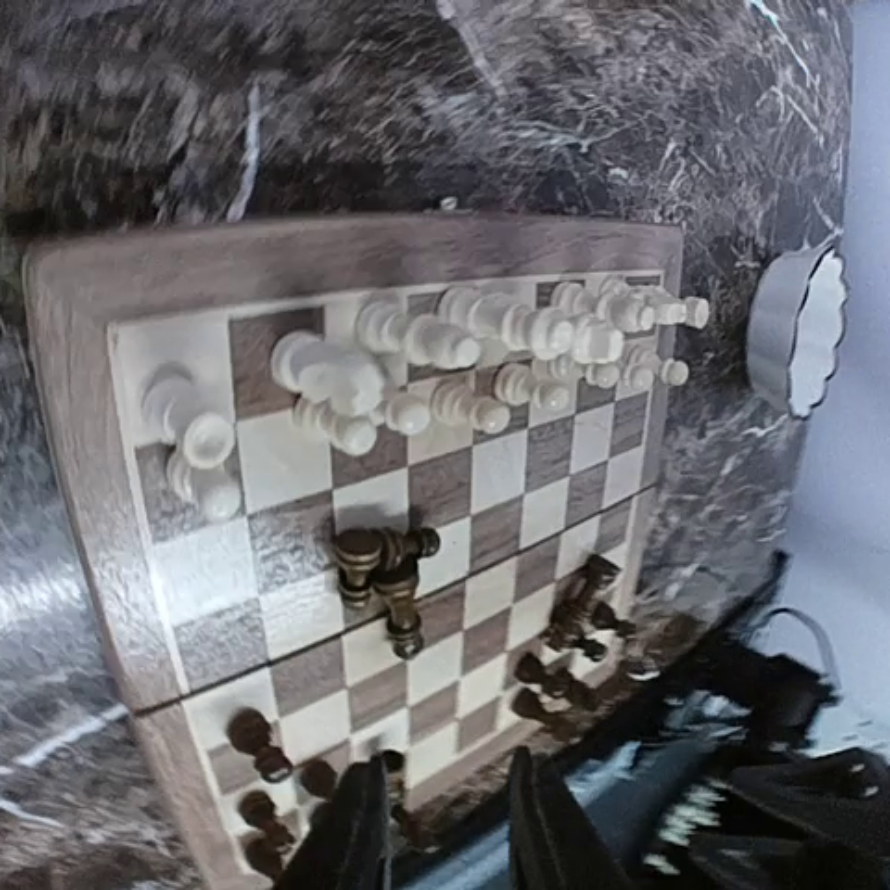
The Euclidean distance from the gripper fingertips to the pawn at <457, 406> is 146mm.
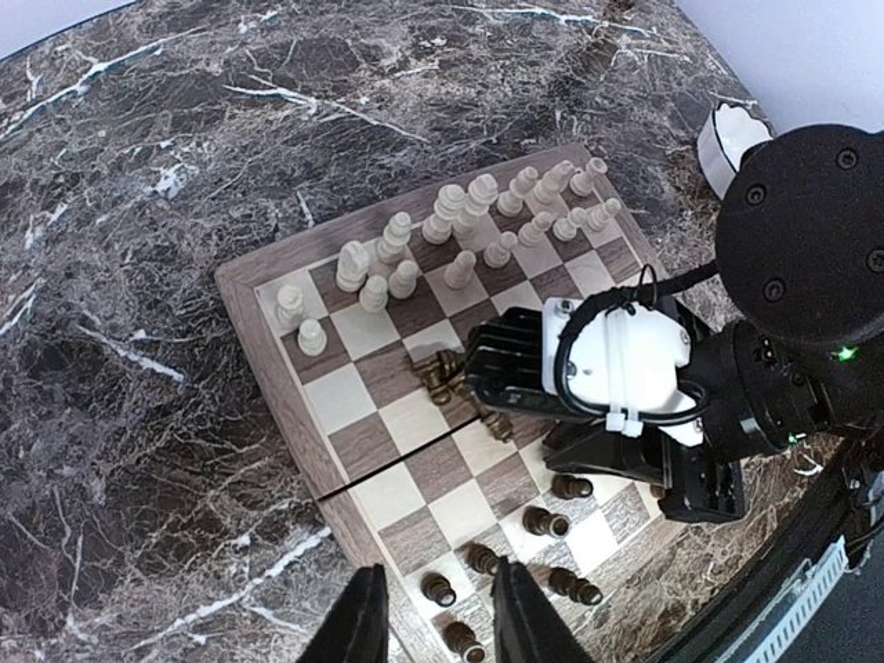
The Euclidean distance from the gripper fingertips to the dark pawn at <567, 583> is 183mm.
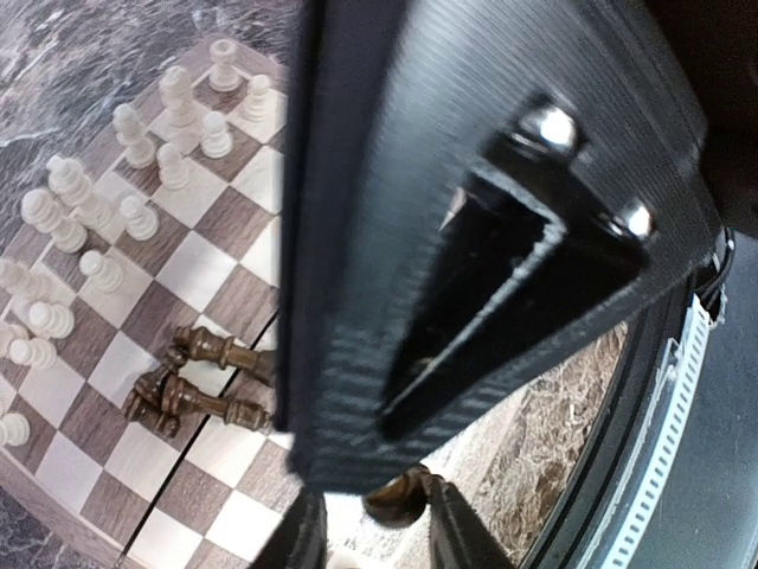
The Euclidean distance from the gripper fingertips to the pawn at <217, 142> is 179mm.
